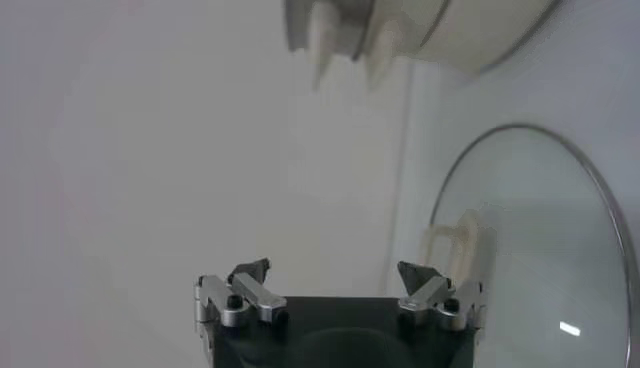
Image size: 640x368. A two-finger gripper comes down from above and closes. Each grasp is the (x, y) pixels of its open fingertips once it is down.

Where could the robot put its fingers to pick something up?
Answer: [[477, 287], [481, 204]]

